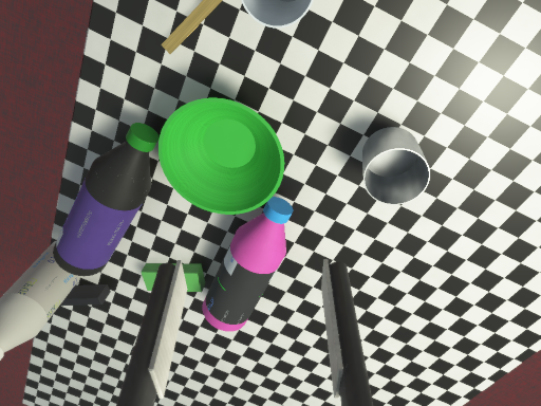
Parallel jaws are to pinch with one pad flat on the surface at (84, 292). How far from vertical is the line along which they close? 89°
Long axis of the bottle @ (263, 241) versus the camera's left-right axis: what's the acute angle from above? 68°
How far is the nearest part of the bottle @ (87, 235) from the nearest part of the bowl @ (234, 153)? 1 cm
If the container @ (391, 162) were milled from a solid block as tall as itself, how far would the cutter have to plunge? 5 cm
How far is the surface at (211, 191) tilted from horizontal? 52°
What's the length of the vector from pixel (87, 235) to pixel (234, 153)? 19 cm
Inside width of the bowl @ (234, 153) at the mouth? 12 cm
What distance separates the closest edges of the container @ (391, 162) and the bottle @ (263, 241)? 9 cm
